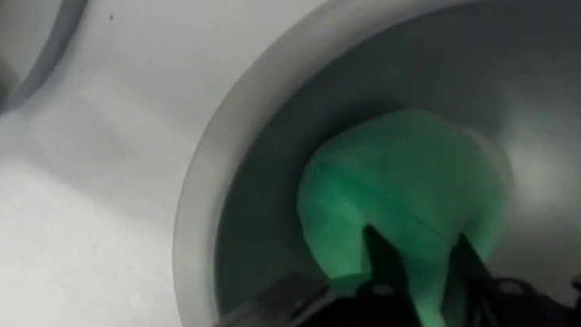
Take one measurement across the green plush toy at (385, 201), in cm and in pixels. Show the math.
Real size ≈ 5.5 cm
Opposite edges: (304, 166), (492, 248)
Size in pixels = √((492 − 304)² + (248 − 166)²) = 205 px
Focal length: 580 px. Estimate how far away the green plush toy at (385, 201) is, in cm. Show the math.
Distance from the camera = focal length × real size / size in pixels = 580 × 5.5 / 205 = 15.6 cm
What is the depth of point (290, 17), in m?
0.13
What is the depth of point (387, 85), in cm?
14.3
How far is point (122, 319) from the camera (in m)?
0.17
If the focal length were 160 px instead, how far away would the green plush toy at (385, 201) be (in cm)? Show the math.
Distance from the camera = focal length × real size / size in pixels = 160 × 5.5 / 205 = 4.3 cm
